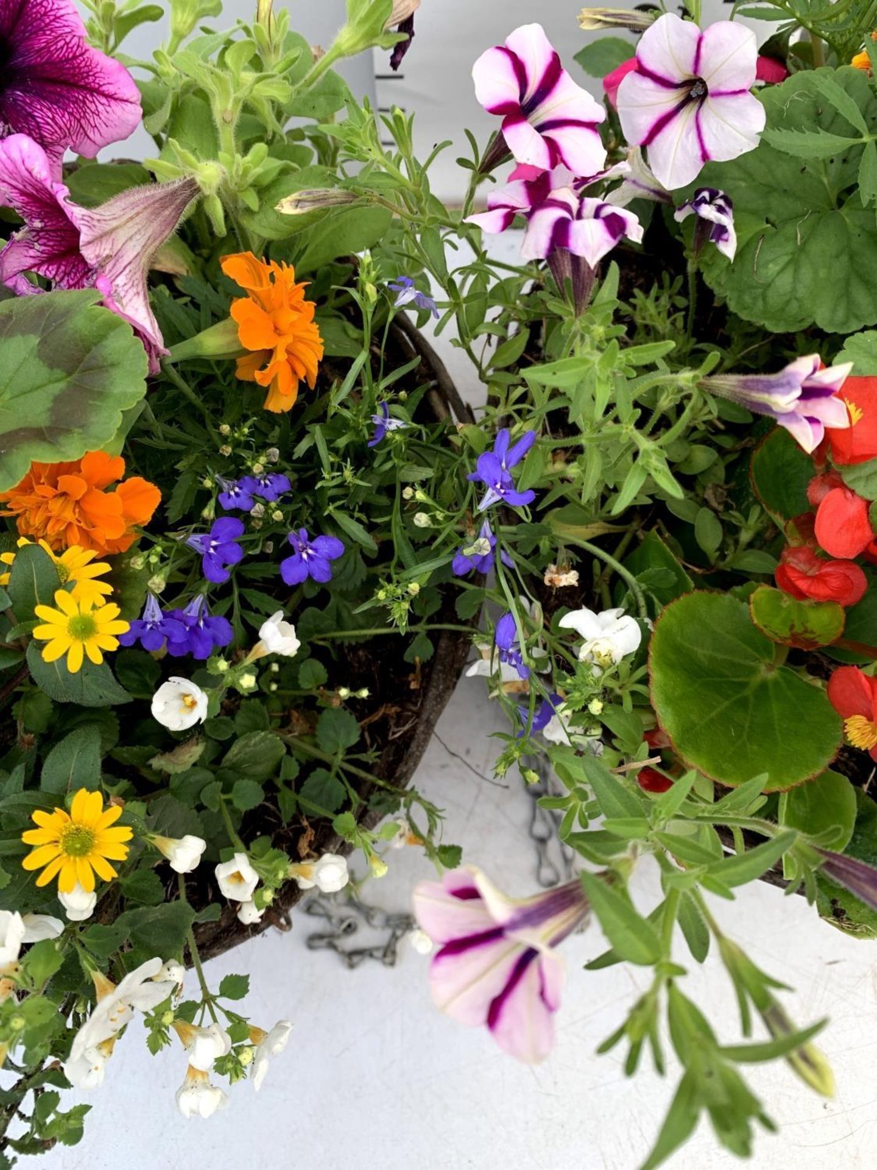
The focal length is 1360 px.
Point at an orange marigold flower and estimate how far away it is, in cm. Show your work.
Pixel: (274, 328)
Edges: (250, 251), (290, 409)
Size in pixels = √((290 - 250)² + (409 - 251)²) = 163 px
True size ≈ 5.5 cm
Distance from the camera = focal length · true size / size in pixels = 1360 · 5.5 / 163 = 45.9 cm
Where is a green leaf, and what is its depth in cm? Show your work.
Pixel: (737, 698)
Edges: (662, 615), (809, 777)
Size in pixels = √((809 - 662)² + (777 - 615)²) = 219 px
True size ≈ 8.3 cm
Distance from the camera = focal length · true size / size in pixels = 1360 · 8.3 / 219 = 51.5 cm
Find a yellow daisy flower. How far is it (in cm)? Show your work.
Pixel: (76, 843)
Edges: (25, 868), (120, 815)
Size in pixels = √((120 - 25)² + (868 - 815)²) = 109 px
True size ≈ 3.5 cm
Distance from the camera = focal length · true size / size in pixels = 1360 · 3.5 / 109 = 43.7 cm
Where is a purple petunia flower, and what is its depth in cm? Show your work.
Pixel: (498, 955)
Edges: (458, 871), (545, 1055)
Size in pixels = √((545 - 458)² + (1055 - 871)²) = 204 px
True size ≈ 5.5 cm
Distance from the camera = focal length · true size / size in pixels = 1360 · 5.5 / 204 = 36.7 cm
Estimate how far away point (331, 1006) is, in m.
0.667
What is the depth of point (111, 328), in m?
0.451
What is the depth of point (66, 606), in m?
0.428
